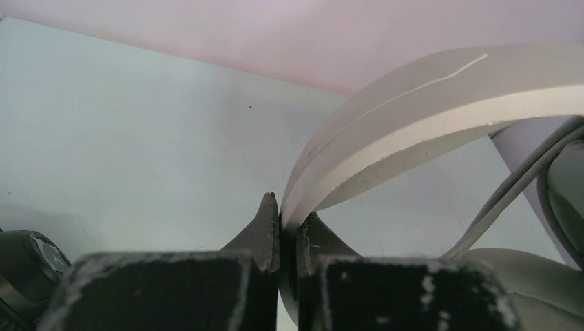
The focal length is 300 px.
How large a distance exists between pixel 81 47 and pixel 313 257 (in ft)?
2.099

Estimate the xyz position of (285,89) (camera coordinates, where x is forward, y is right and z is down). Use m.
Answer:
(0.641, -0.019, -0.164)

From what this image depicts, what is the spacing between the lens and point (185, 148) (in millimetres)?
473

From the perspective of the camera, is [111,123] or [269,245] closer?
[269,245]

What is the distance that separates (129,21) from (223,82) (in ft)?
0.644

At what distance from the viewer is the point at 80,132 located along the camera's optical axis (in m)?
0.431

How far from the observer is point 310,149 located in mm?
106

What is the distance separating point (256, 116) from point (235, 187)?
0.169 metres

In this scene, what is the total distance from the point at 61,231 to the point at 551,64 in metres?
0.451

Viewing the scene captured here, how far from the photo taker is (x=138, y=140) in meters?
0.455

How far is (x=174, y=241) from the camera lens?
0.385 meters

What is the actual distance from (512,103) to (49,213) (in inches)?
18.03

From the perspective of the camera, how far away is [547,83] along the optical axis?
0.064 metres

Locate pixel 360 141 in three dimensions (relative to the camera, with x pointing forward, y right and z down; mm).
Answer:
(84, 19, -7)

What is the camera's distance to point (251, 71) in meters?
0.641

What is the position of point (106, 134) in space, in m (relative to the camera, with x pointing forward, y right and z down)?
(0.442, -0.283, -0.047)

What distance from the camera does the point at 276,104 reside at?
606mm

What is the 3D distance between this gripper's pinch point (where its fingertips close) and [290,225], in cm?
4.9

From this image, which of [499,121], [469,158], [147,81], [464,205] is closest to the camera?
[499,121]

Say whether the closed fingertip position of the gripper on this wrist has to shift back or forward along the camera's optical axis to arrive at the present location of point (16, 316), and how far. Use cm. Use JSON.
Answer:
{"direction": "forward", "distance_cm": 8.8}

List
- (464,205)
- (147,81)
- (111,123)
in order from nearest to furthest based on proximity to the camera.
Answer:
(111,123), (147,81), (464,205)

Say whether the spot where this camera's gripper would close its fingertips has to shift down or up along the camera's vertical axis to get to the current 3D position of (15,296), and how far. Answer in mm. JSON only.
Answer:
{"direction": "down", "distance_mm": 87}

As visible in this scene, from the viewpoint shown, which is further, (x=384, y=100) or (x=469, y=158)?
(x=469, y=158)

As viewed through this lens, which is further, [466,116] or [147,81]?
[147,81]

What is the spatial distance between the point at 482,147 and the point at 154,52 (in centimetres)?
81.0

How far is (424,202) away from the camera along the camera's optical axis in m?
0.579

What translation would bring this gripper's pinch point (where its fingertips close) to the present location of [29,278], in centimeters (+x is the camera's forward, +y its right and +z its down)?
(9.6, -21.9, 7.6)
